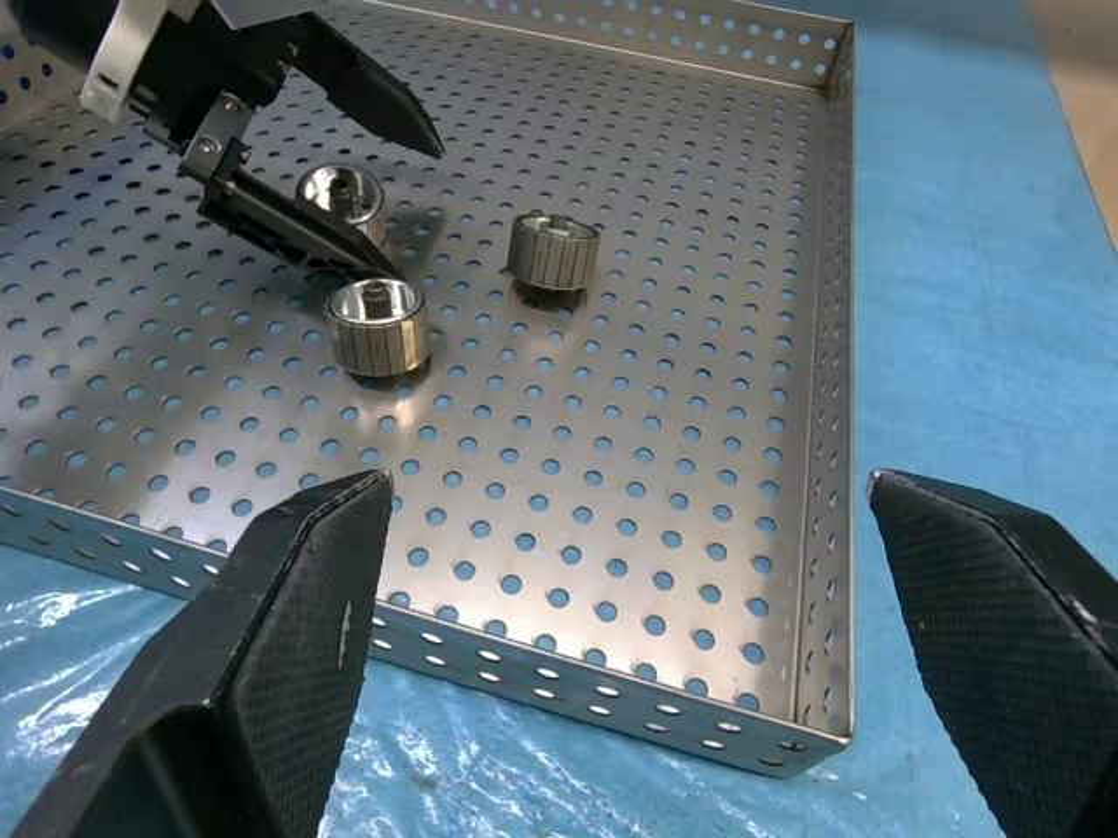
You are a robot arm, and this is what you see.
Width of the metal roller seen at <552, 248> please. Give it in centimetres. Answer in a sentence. The width across the metal roller seen at <552, 248> works out to 3.3 cm.
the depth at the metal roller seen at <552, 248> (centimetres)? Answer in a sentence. The distance between the lens and the metal roller seen at <552, 248> is 25.2 cm.
